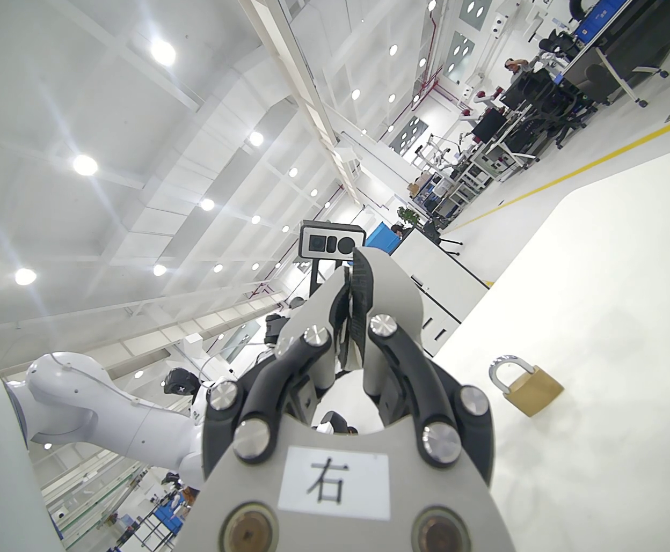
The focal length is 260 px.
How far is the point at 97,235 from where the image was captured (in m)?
3.39

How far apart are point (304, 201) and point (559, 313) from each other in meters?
6.83

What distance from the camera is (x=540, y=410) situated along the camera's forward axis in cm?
23.7

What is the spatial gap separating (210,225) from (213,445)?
5.38m

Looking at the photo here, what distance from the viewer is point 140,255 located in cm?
401.1

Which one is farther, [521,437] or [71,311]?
[71,311]

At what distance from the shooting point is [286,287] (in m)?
7.10

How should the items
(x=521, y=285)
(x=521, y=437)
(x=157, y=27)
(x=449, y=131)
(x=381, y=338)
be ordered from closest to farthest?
(x=381, y=338) < (x=521, y=437) < (x=521, y=285) < (x=157, y=27) < (x=449, y=131)

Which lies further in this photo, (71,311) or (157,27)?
(71,311)

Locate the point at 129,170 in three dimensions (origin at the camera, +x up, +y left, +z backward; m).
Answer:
(1.389, 2.710, -3.185)

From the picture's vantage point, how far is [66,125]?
237.0cm

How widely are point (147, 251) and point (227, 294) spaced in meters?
2.60

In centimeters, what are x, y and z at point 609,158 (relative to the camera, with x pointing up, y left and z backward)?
(95.4, -224.3, -186.5)

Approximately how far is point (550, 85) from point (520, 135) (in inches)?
31.38

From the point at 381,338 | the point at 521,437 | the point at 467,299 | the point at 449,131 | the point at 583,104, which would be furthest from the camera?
the point at 449,131

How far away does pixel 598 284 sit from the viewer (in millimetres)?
271

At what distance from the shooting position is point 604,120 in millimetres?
2382

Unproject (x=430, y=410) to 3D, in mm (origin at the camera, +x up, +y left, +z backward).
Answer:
(-35, -25, -67)

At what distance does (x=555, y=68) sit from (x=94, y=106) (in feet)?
18.44

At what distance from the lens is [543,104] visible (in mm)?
3235

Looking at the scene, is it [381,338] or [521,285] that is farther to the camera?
[521,285]

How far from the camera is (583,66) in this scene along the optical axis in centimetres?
238.7

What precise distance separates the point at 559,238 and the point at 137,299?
18.963 feet
